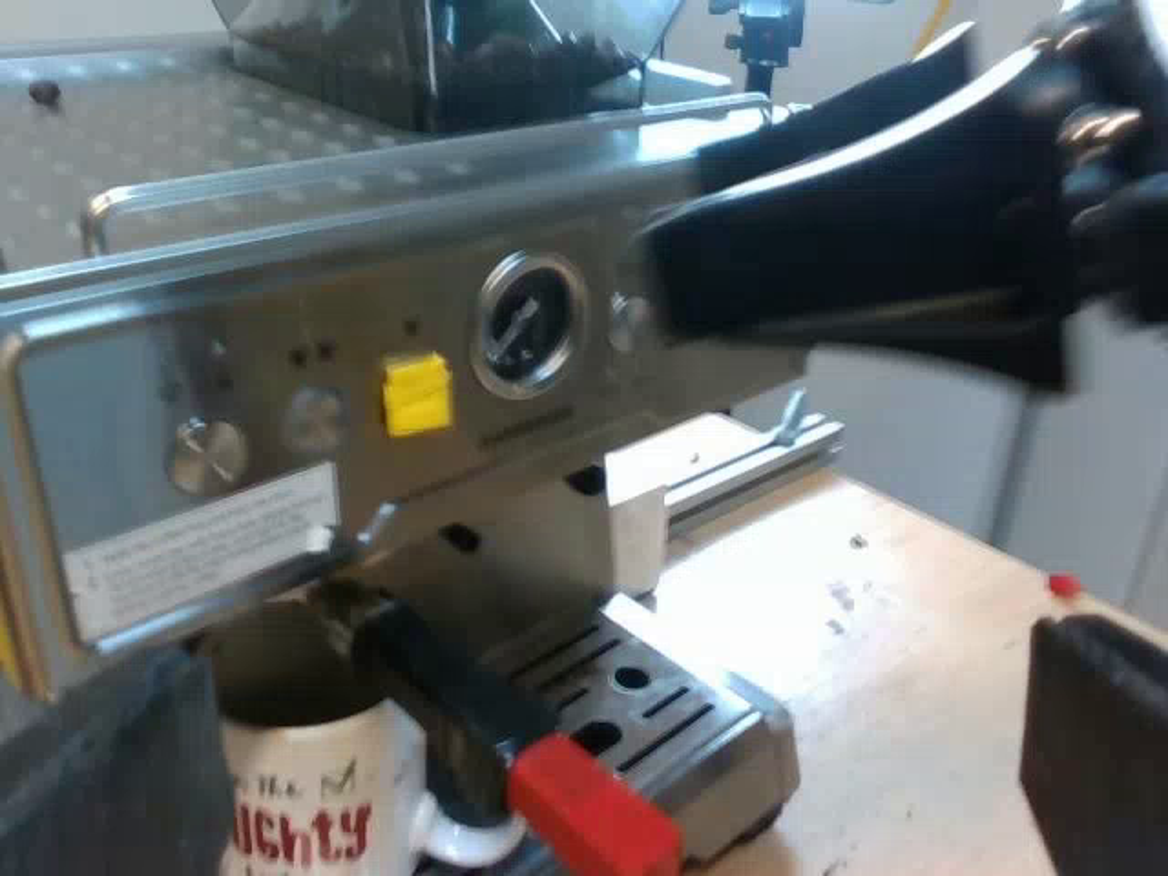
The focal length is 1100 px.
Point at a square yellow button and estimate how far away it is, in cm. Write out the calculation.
Pixel: (417, 393)
Edge pixels: (414, 355), (418, 433)
Apparent size = √((418 - 414)² + (433 - 355)²) = 78 px
Real size ≈ 2.2 cm
Distance = focal length · real size / apparent size = 1100 · 2.2 / 78 = 31.0 cm
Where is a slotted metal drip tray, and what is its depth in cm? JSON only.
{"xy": [657, 703], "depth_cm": 52.0}
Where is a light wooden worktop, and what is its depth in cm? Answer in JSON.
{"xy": [913, 621], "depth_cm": 69.1}
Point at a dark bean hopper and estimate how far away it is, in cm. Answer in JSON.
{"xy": [438, 55], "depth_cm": 34.0}
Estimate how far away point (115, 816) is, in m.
0.098
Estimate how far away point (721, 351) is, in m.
0.403
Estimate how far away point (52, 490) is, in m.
0.243
